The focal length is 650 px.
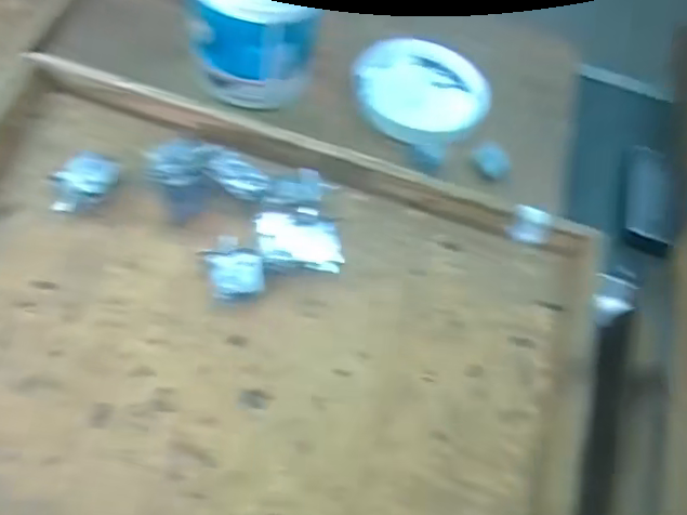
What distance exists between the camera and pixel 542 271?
527 millimetres

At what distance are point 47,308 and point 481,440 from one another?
0.333 m

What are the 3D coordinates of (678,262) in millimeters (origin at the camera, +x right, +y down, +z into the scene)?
(263, 4, 502)

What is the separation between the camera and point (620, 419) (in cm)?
48.9

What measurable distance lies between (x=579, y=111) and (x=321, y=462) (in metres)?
0.454

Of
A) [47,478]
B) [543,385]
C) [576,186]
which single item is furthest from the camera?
[576,186]

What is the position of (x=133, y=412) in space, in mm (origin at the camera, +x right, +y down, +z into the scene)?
(-147, 109, 459)

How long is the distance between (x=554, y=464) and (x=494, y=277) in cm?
15.0

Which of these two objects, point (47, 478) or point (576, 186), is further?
point (576, 186)

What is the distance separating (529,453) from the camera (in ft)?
1.547

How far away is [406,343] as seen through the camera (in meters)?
0.501

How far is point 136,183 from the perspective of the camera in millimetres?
515

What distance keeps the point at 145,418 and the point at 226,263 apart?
0.123 meters

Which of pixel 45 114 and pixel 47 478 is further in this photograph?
pixel 45 114

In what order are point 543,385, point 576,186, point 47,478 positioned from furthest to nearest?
point 576,186 → point 543,385 → point 47,478

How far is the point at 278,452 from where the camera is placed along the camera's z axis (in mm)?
461

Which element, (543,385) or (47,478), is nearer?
(47,478)

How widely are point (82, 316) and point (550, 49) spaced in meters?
0.567

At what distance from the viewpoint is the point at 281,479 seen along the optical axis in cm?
45.3

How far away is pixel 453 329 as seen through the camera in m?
0.511

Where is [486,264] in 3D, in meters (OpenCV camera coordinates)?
(0.118, 0.006, 0.531)

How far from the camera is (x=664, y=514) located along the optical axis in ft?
1.317

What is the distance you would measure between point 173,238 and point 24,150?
13.6 centimetres
